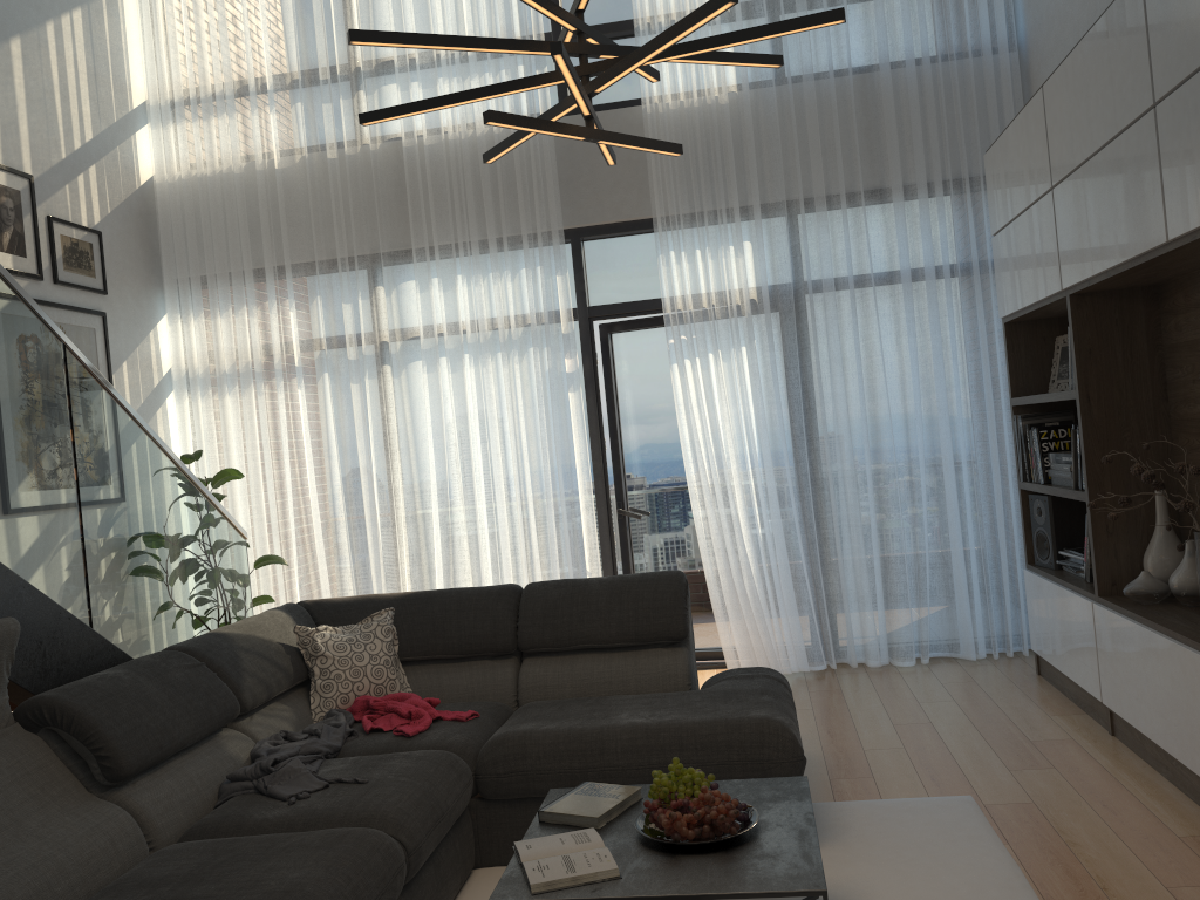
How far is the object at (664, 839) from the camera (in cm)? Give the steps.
Edge pixels: (635, 827), (759, 820)
Physical size: about 29.4 cm
Size in pixels = sqrt((759 - 635)^2 + (827 - 820)^2) = 124 px
Focal length: about 1040 px
Distance from the camera = focal length * physical size / size in pixels = 1040 * 29.4 / 124 = 246.6 cm
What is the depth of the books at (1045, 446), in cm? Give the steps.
Edge pixels: (1050, 421), (1050, 484)
Physical size: about 28.8 cm
Size in pixels = 484 - 421 = 63 px
Distance from the camera = focal length * physical size / size in pixels = 1040 * 28.8 / 63 = 475.4 cm
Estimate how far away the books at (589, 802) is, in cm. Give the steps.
Edge pixels: (538, 818), (640, 788)
Physical size: about 27.4 cm
Size in pixels = sqrt((640 - 538)^2 + (818 - 788)^2) = 106 px
Distance from the camera = focal length * physical size / size in pixels = 1040 * 27.4 / 106 = 268.8 cm
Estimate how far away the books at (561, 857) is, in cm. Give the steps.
Edge pixels: (523, 867), (609, 850)
Physical size: about 19.9 cm
Size in pixels = sqrt((609 - 523)^2 + (867 - 850)^2) = 88 px
Distance from the camera = focal length * physical size / size in pixels = 1040 * 19.9 / 88 = 235.2 cm
